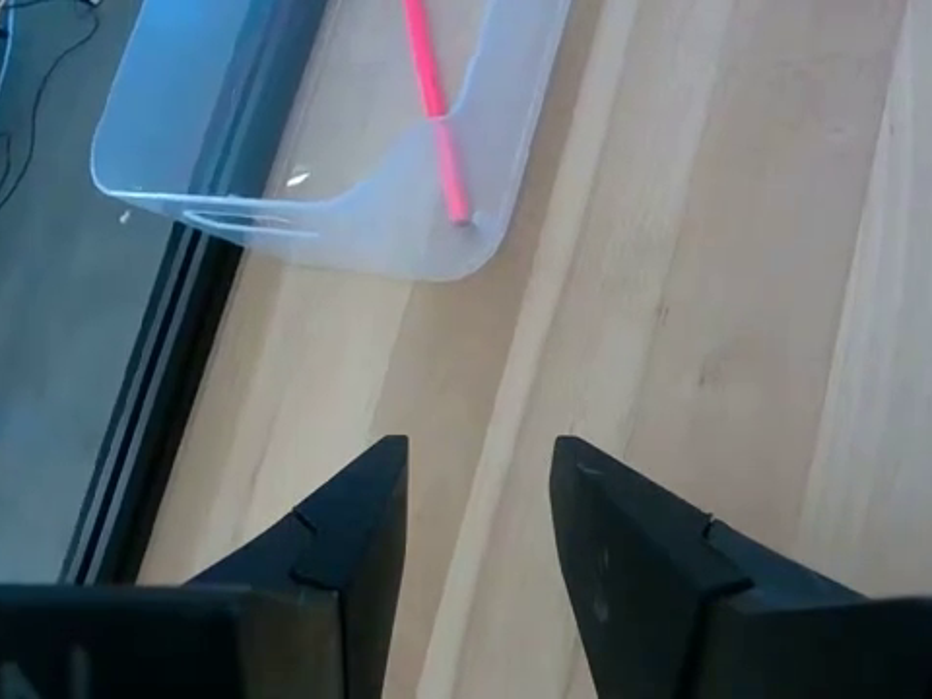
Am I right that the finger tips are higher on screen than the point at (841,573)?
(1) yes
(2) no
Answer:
1
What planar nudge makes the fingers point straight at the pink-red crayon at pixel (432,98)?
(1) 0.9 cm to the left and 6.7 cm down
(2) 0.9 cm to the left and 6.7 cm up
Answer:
2
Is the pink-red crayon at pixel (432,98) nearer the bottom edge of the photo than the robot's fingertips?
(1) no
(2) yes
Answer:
1
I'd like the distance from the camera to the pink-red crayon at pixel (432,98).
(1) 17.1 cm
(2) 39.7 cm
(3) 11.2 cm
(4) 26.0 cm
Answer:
4
